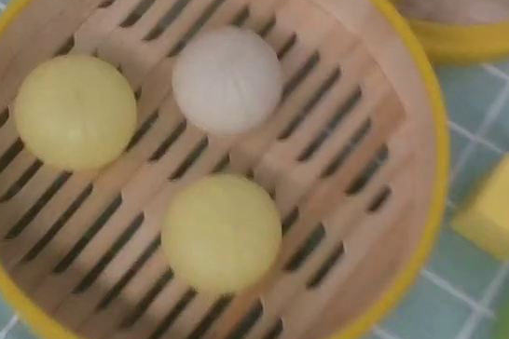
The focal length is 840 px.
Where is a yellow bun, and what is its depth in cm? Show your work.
Location: (75, 100)
Edge pixels: (21, 88), (130, 137)
Span in pixels = sqrt((130 - 21)^2 + (137 - 88)^2) = 120 px
Real span: about 5.6 cm
Depth = focal length * real span / span in pixels = 840 * 5.6 / 120 = 39.2 cm
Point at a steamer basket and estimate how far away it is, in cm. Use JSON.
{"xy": [345, 155], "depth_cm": 43.5}
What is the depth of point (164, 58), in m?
0.424
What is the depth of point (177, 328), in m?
0.391
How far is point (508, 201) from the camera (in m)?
0.385
